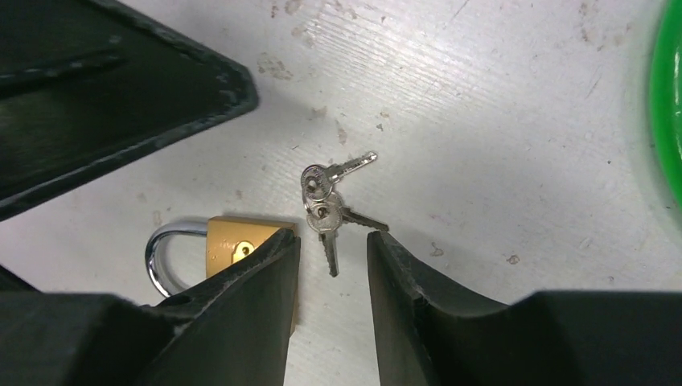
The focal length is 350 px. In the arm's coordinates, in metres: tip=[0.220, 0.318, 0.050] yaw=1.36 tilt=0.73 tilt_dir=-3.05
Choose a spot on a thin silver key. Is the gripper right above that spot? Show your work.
Thin silver key: at (351, 216)
Spot straight below the gripper: (352, 212)
Gap right in the picture ≈ 0.000 m
Gap up in the picture ≈ -0.003 m
Picture right, in the arm's axes = (cos(yaw), sin(yaw)) = (cos(1.36), sin(1.36)) = (0.209, 0.978)
Picture up, in the arm's axes = (-sin(yaw), cos(yaw)) = (-0.978, 0.209)
Move = gap right * picture right + gap up * picture up = 0.000 * (0.209, 0.978) + (-0.003) * (-0.978, 0.209) = (0.003, -0.001) m
Goal = tip + move = (0.220, 0.318) + (0.003, -0.001) = (0.223, 0.317) m
Length of the move = sqrt(0.003^2 + (-0.001)^2) = 0.003 m
Lined up (within 0.02 m)? 0.003 < 0.02, so yes
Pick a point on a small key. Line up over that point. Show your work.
Small key: at (320, 177)
Spot straight below the gripper: (352, 212)
Gap right in the picture ≈ -0.018 m
Gap up in the picture ≈ 0.018 m
Picture right, in the arm's axes = (cos(yaw), sin(yaw)) = (cos(1.36), sin(1.36)) = (0.209, 0.978)
Picture up, in the arm's axes = (-sin(yaw), cos(yaw)) = (-0.978, 0.209)
Move = gap right * picture right + gap up * picture up = -0.018 * (0.209, 0.978) + 0.018 * (-0.978, 0.209) = (-0.021, -0.014) m
Goal = tip + move = (0.220, 0.318) + (-0.021, -0.014) = (0.199, 0.304) m
Length of the move = sqrt((-0.021)^2 + (-0.014)^2) = 0.025 m
Already lined up (within 0.02 m)? 0.025 >= 0.02, so no
